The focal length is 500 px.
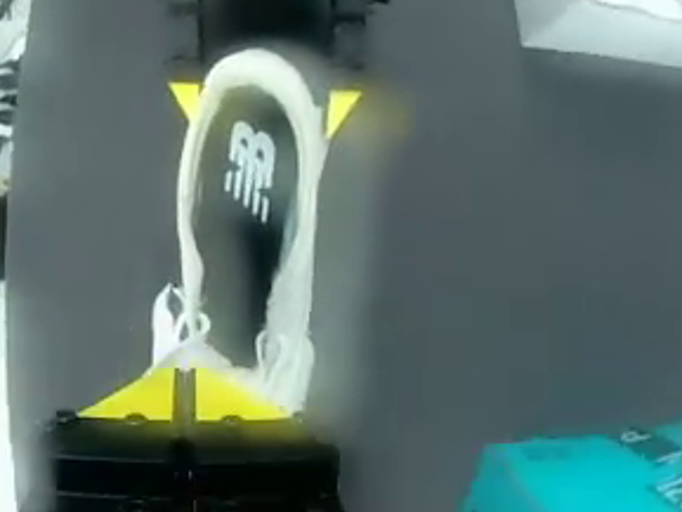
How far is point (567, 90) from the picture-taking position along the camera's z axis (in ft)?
1.163

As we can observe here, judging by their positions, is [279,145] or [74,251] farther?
[74,251]

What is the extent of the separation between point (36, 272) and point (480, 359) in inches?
13.84

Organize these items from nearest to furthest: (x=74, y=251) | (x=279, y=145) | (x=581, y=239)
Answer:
(x=279, y=145) < (x=74, y=251) < (x=581, y=239)

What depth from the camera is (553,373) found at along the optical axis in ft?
1.247

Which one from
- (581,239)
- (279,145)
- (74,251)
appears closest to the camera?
(279,145)

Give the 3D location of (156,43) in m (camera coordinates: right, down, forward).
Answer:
(-0.131, -0.157, 0.325)

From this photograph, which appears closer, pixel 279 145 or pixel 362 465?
pixel 279 145

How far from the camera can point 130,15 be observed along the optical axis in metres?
0.321

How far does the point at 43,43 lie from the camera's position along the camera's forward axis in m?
0.317

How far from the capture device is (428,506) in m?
0.385

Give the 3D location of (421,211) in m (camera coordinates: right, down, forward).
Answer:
(0.058, -0.030, 0.354)

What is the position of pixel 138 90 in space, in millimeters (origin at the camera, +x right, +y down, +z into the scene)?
(-146, -121, 328)

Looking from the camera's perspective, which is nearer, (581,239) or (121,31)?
(121,31)

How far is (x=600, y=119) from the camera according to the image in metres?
0.360

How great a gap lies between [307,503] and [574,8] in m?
0.311

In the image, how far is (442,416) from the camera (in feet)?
1.230

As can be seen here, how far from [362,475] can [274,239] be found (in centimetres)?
20.7

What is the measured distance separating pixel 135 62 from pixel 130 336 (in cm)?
20.8

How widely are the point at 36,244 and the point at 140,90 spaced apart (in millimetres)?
147

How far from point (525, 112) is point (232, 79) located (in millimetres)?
232

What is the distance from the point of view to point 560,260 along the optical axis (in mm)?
369

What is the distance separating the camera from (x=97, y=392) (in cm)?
35.0
